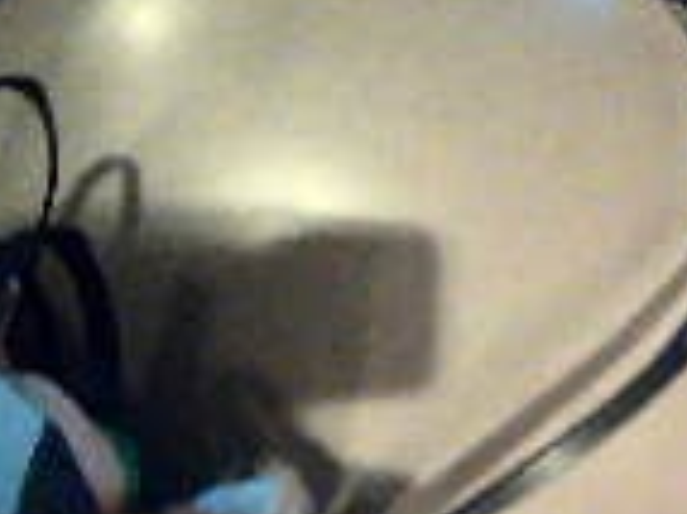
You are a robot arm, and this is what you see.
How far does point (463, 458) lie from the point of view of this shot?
approx. 9.0cm

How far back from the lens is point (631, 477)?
approx. 10.2cm

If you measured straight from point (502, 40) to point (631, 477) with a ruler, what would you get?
approx. 16.0cm

